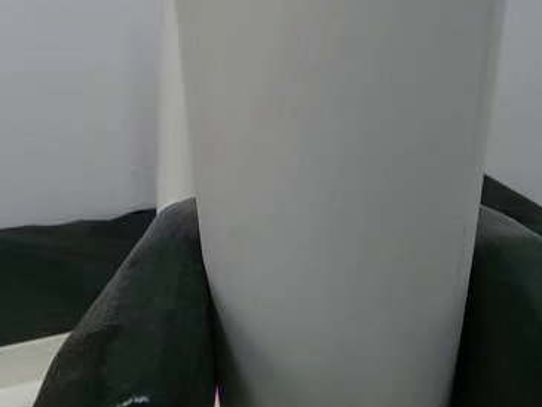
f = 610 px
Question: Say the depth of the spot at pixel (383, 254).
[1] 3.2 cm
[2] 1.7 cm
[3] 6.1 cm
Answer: [3] 6.1 cm

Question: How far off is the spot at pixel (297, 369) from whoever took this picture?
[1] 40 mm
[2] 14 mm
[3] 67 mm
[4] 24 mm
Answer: [3] 67 mm

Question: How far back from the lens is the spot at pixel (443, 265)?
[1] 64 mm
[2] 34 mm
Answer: [1] 64 mm

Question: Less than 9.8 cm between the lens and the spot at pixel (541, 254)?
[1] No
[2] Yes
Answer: [2] Yes

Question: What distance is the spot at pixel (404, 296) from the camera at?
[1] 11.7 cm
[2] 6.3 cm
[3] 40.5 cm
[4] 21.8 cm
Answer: [2] 6.3 cm

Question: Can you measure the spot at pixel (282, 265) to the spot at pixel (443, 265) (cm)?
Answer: 1.7 cm

